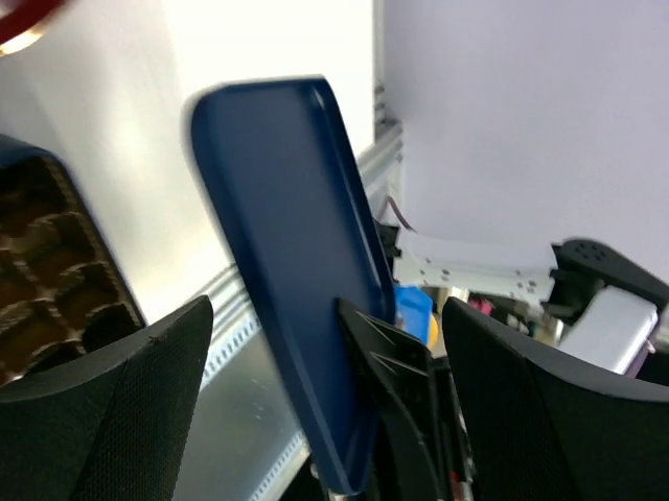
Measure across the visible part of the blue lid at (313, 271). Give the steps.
Real size ~ 19.2 cm
Opposite edges: (250, 84), (372, 447)
Apparent size = sqrt((372 - 250)**2 + (447 - 84)**2) = 383 px
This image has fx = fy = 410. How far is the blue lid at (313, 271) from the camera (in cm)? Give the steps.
Distance from the camera = focal length * real size / apparent size = 410 * 19.2 / 383 = 20.6 cm
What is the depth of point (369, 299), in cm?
30.6
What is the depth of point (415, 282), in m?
0.54
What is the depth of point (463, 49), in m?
0.65
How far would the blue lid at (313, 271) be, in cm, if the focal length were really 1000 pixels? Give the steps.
Distance from the camera = focal length * real size / apparent size = 1000 * 19.2 / 383 = 50.1 cm
